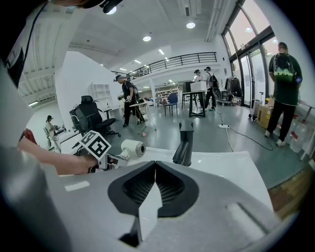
<question>How far does the surface at x=157, y=71 lie from the point of view of this shot?</question>
<answer>That's 4.71 m.</answer>
<question>How far does the surface at x=115, y=98 lie from the point of view of this shot?</question>
<answer>That's 3.41 m.</answer>
<question>How far does the hair dryer @ x=131, y=147 lie from the point of view of this shot?</question>
<answer>That's 0.33 m.</answer>
<question>How far does the surface at x=191, y=71 lie from the point of view of this shot?</question>
<answer>That's 4.29 m.</answer>
<question>How far does the surface at x=186, y=85 lie from the point of view of this shot?</question>
<answer>That's 2.78 m.</answer>
<question>How far does the surface at x=126, y=127 lie from the point of view of this shot?</question>
<answer>That's 2.17 m.</answer>
<question>Estimate how far from the lens the surface at x=97, y=89 is.</question>
<answer>About 2.45 m from the camera.</answer>
<question>For this image, determine the depth of the surface at x=97, y=71.</question>
<answer>2.45 m, roughly.</answer>
